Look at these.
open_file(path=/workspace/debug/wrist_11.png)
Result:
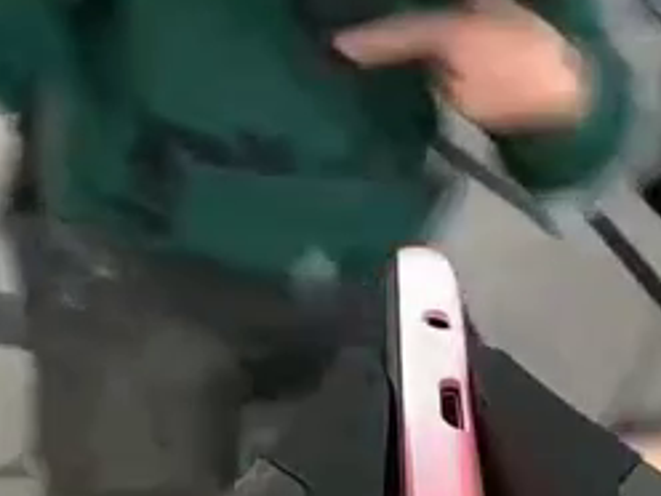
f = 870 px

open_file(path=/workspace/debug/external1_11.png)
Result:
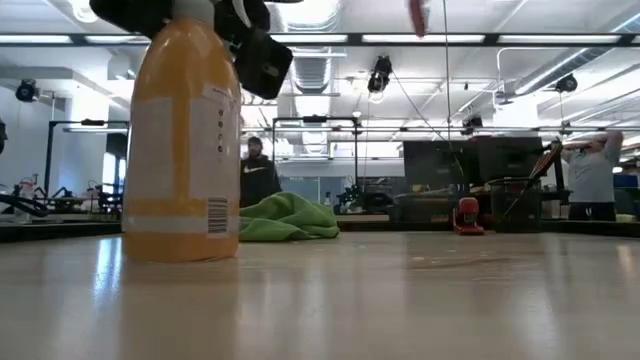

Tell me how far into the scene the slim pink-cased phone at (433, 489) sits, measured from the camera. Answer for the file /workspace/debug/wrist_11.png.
8.1 cm
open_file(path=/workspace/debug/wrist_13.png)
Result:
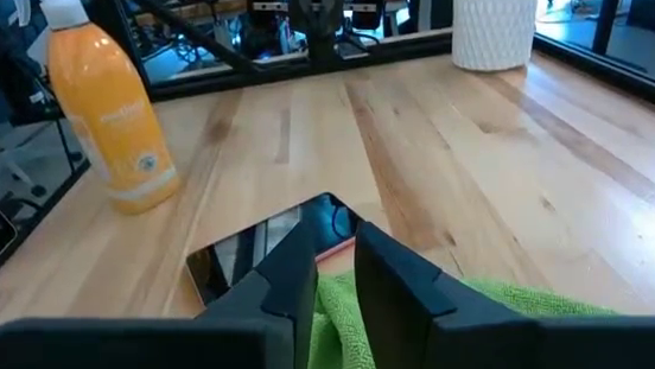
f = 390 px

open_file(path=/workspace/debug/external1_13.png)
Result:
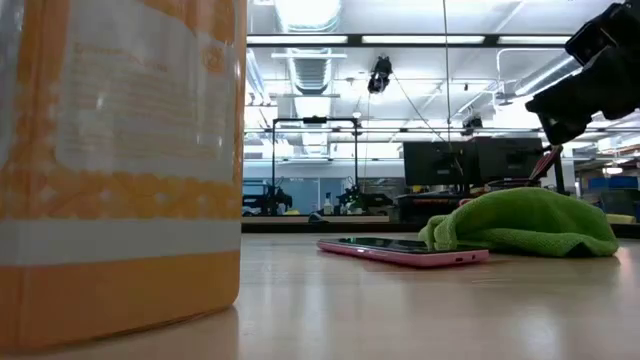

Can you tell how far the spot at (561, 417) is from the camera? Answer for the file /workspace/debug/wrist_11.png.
8.3 cm
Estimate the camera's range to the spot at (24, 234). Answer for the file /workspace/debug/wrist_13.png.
40.8 cm
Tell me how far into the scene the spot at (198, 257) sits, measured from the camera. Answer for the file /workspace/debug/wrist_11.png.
77.6 cm
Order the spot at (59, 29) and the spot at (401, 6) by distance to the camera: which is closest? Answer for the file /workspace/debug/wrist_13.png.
the spot at (59, 29)
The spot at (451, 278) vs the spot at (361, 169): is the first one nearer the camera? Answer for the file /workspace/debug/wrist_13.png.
yep
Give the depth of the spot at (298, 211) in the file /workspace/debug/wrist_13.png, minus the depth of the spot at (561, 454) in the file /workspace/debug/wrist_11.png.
30.1 cm
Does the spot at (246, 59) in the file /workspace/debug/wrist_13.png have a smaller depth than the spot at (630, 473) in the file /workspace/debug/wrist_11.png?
nope
